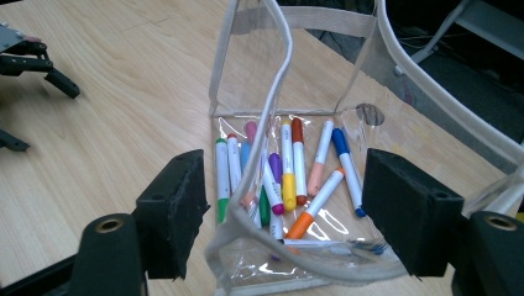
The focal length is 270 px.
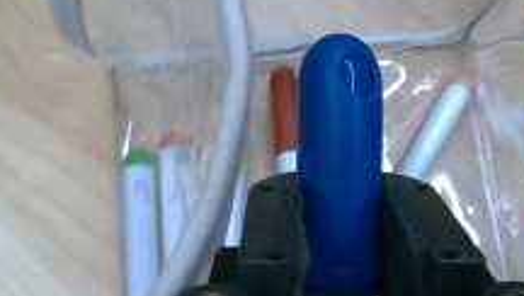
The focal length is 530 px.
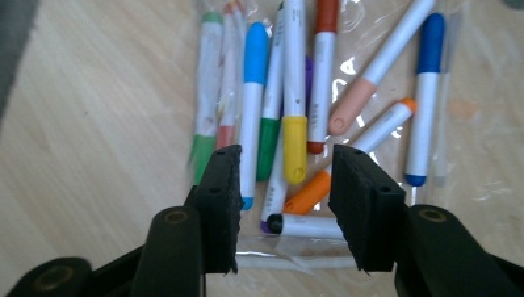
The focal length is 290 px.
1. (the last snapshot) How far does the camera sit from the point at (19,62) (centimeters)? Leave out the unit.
20
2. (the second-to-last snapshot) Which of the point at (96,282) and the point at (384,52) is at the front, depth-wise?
point at (96,282)
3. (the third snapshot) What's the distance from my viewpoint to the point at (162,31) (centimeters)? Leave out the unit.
21
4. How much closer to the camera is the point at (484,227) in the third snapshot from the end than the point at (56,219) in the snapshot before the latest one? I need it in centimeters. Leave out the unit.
20
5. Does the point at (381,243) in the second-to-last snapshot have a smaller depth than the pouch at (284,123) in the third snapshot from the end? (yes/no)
Yes
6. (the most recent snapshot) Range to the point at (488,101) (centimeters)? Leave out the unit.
24
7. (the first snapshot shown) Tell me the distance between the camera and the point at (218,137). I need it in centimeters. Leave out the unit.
38
